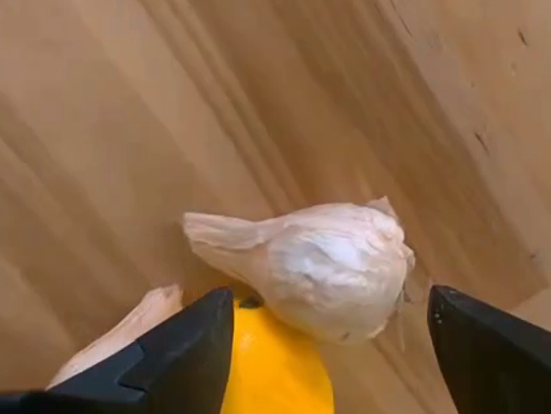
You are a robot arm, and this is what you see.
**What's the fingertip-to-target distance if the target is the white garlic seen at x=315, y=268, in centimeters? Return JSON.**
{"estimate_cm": 1.1}

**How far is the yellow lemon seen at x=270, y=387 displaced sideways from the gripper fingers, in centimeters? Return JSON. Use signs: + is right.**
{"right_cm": -1.8}

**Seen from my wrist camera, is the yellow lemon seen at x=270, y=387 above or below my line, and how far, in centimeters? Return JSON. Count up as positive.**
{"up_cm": -2.4}

